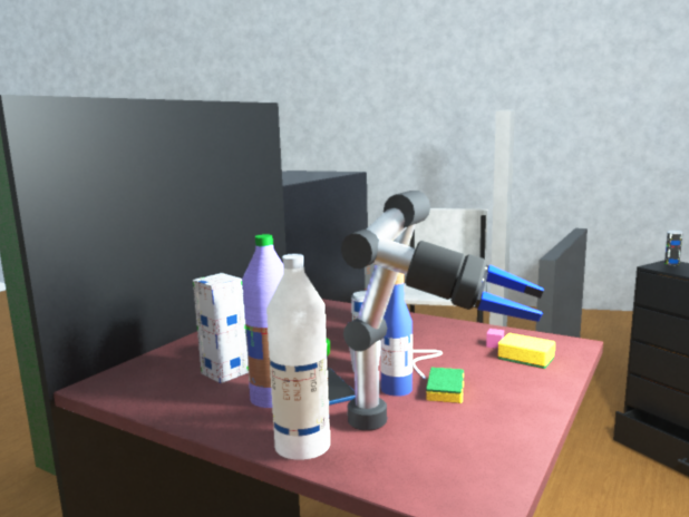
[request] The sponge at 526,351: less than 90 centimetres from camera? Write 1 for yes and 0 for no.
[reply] 0
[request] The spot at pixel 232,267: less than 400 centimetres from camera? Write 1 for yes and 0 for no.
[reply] 1
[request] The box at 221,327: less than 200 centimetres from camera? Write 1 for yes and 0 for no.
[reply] 1
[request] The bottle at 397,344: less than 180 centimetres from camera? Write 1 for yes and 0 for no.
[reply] 1
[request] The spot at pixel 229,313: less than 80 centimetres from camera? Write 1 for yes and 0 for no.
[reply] 0
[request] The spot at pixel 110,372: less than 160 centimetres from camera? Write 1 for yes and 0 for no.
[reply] 1
